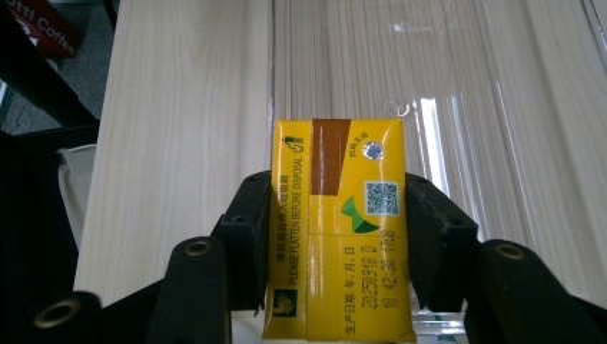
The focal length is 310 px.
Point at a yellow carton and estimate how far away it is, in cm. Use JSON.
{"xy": [338, 261], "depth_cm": 7.0}
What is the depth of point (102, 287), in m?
0.195
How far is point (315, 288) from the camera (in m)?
0.069
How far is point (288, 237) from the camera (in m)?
0.073
